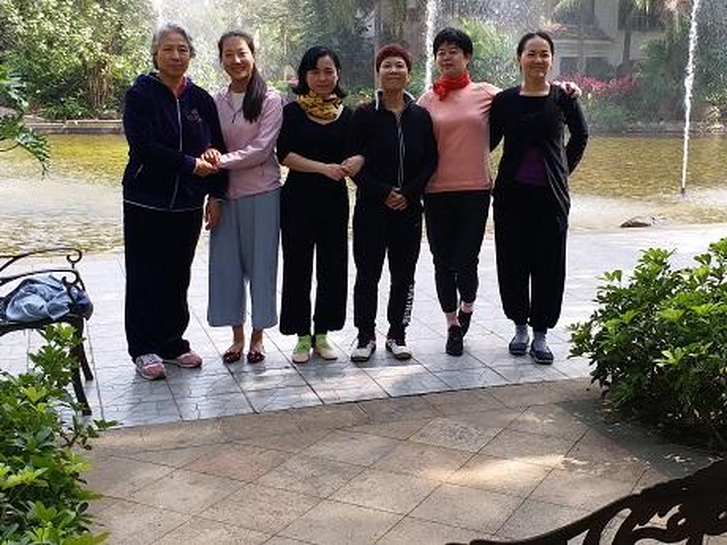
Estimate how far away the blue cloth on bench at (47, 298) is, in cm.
399.8
